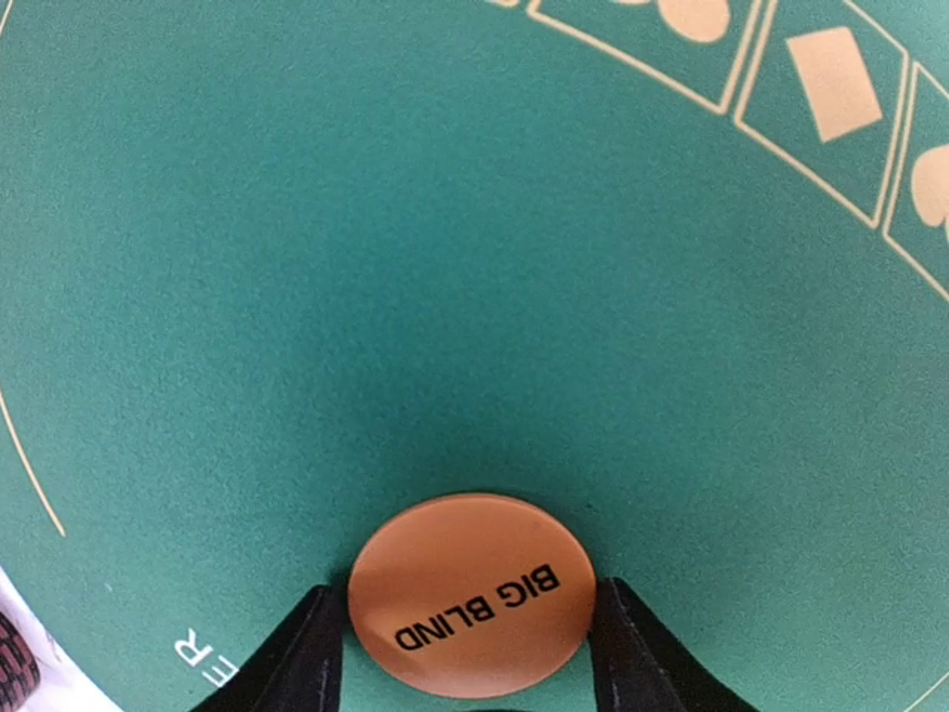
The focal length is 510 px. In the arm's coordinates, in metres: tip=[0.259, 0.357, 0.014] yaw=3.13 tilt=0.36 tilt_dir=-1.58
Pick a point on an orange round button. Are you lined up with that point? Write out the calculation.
Orange round button: at (472, 589)
Where the gripper would land: (468, 611)
Offset right in the image ~ 0.000 m
Offset up in the image ~ 0.009 m
Image right, in the arm's axes = (cos(yaw), sin(yaw)) = (cos(3.13), sin(3.13)) = (-1.000, 0.012)
Image up, in the arm's axes = (-sin(yaw), cos(yaw)) = (-0.012, -1.000)
Move = offset right * image right + offset up * image up = 0.000 * (-1.000, 0.012) + 0.009 * (-0.012, -1.000) = (0.000, -0.009) m
New position = tip + move = (0.259, 0.357) + (0.000, -0.009) = (0.259, 0.348) m
Distance to move = sqrt(0.000**2 + (-0.009)**2) = 0.009 m
Lined up (within 0.02 m)? 0.009 < 0.02, so yes
